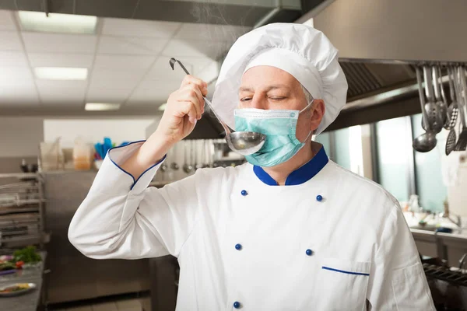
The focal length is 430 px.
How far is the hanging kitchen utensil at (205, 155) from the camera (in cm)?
460.5
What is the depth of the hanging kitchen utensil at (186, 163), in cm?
469.5
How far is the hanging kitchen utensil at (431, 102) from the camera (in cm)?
218.4
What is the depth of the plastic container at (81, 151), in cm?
499.6
